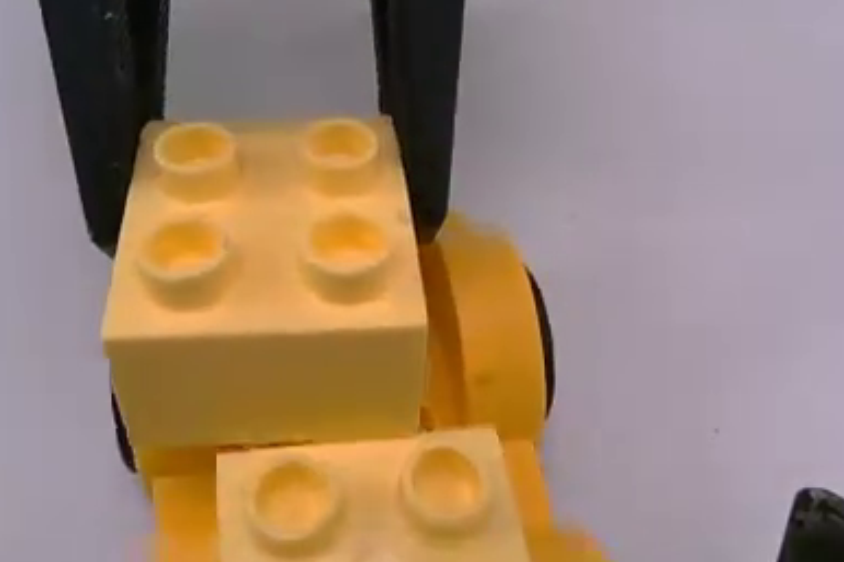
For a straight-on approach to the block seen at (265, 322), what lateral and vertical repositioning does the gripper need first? left 1.0 centimeters / up 2.7 centimeters
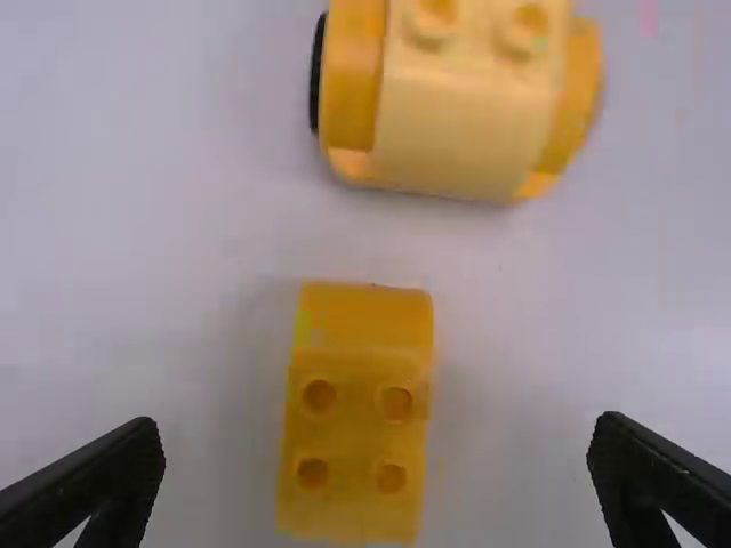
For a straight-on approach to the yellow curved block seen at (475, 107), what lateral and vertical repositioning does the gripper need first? right 1.8 centimeters / up 6.5 centimeters
